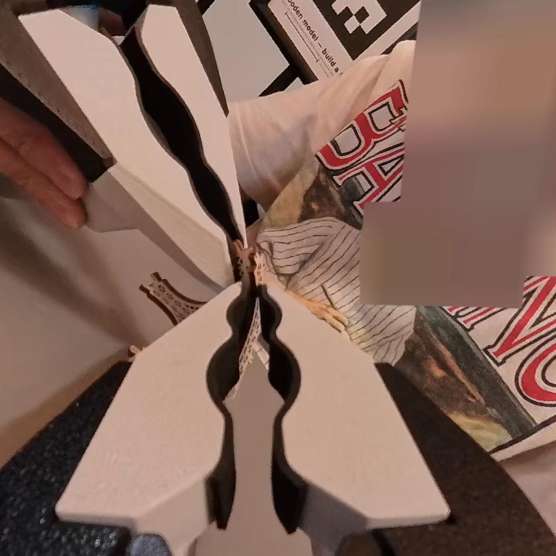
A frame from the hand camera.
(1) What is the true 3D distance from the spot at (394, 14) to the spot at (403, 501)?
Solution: 81.3 centimeters
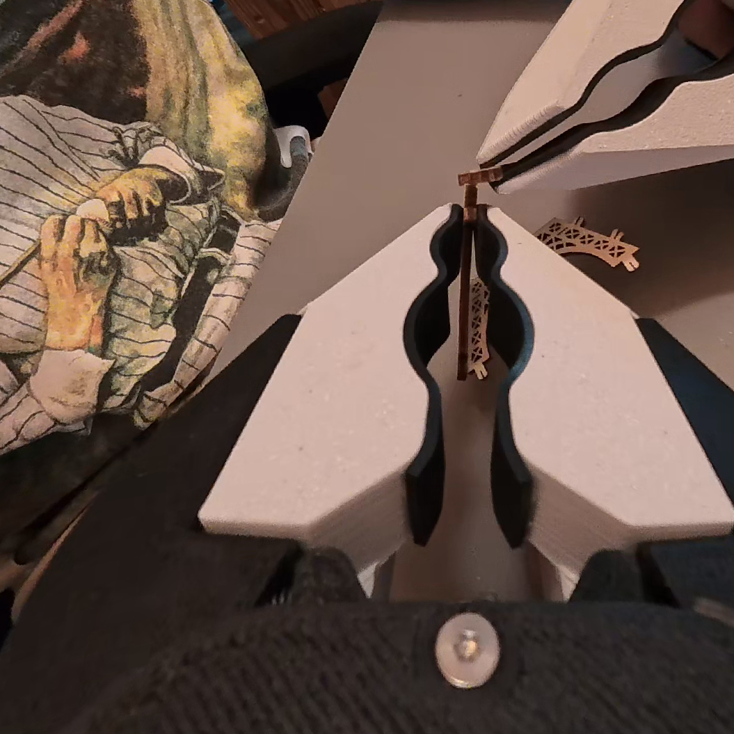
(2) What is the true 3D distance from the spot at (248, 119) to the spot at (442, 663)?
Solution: 34.1 centimeters
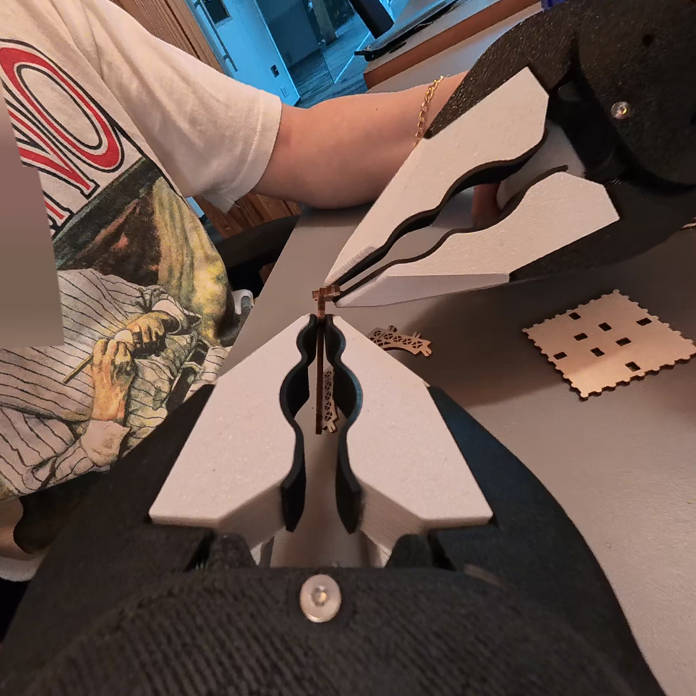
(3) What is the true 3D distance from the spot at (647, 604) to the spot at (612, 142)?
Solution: 14.8 centimeters
